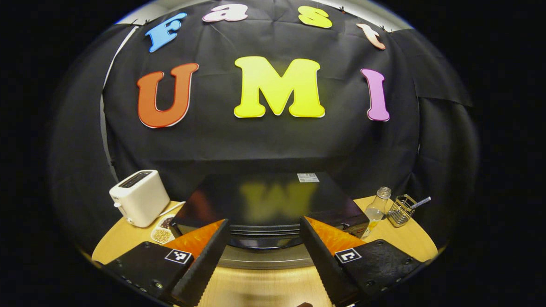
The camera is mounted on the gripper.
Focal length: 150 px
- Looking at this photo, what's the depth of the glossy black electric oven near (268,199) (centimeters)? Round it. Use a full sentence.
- In this image, the depth of the glossy black electric oven near (268,199) is roughly 24 cm.
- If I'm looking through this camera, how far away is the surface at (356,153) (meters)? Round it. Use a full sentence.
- Relative to the camera, the surface at (356,153) sits at a depth of 0.56 m.
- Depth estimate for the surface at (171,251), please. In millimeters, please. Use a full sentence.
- In this image, the depth of the surface at (171,251) is roughly 56 mm.
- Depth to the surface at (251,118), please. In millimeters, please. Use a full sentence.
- The distance from the camera to the surface at (251,118) is 488 mm.
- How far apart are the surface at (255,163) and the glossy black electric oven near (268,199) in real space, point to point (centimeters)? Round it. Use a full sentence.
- The distance separating the surface at (255,163) and the glossy black electric oven near (268,199) is roughly 29 cm.
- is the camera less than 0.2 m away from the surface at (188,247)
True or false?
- true
